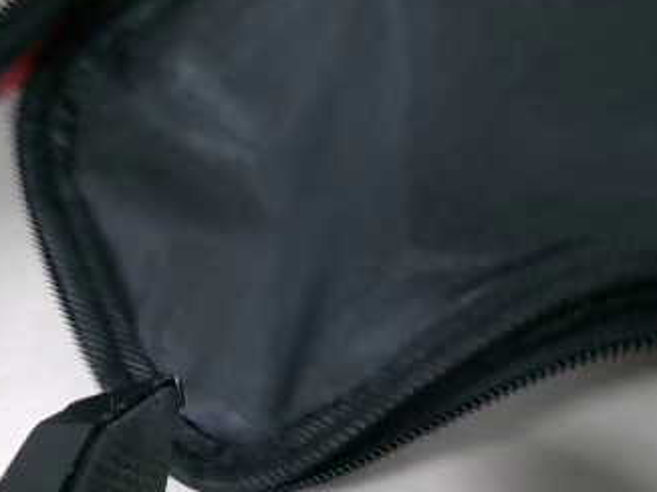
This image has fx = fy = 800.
Of pixel x=140, y=214 and pixel x=321, y=396, is the latter farther from the camera? Write 1 for yes and 0 for no. 0
What distance is pixel x=283, y=261 from the camera at? 16.5 centimeters
Camera-wise, pixel x=17, y=107 or pixel x=212, y=349, which is closer? pixel x=212, y=349
What depth does the camera see pixel x=363, y=412 at? 13.5 centimeters
Distance from camera to pixel x=45, y=113: does it exceed 11 centimeters? Write 1 for yes and 0 for no. 1
